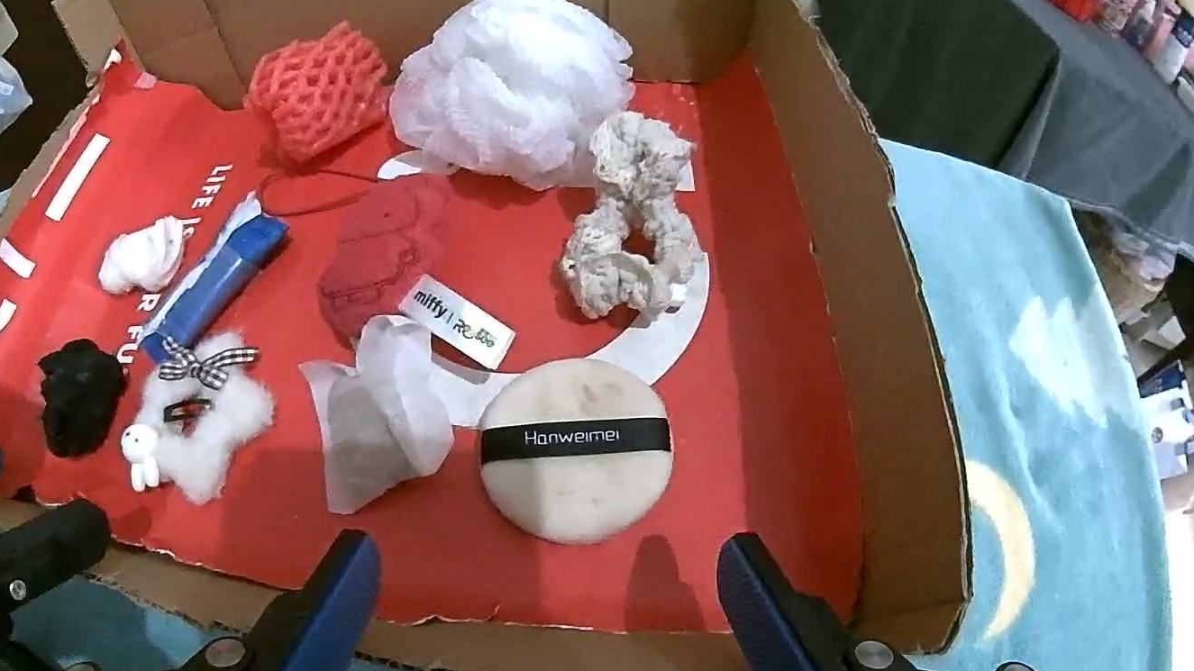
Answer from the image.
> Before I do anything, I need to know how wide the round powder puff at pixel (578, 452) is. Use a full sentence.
To fit around the round powder puff at pixel (578, 452), the fingers should spread 52 millimeters.
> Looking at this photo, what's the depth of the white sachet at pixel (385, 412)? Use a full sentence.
The distance between the camera and the white sachet at pixel (385, 412) comes out to 147 millimeters.
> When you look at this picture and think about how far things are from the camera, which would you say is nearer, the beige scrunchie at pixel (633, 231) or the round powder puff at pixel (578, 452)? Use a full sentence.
Checking the beige scrunchie at pixel (633, 231) against the round powder puff at pixel (578, 452), the one with less depth is the round powder puff.
